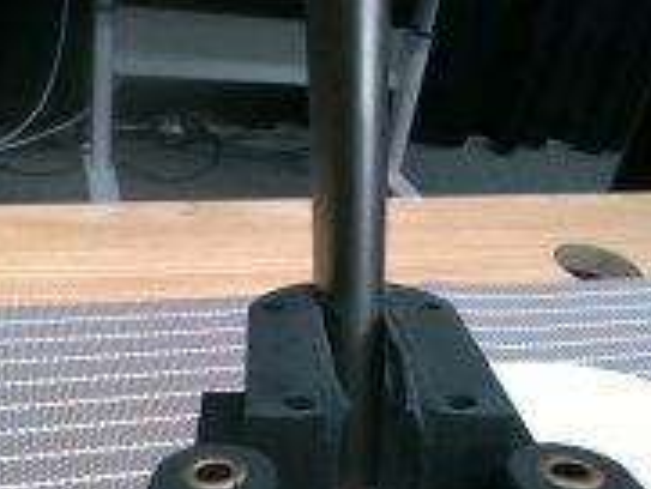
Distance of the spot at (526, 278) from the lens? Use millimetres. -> 419 millimetres.
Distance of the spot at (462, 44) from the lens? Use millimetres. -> 2241 millimetres.
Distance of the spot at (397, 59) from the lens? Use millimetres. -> 1928 millimetres.
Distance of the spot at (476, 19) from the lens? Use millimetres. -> 2222 millimetres.
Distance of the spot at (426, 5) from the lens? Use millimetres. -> 1837 millimetres.
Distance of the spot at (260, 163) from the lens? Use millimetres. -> 1959 millimetres.
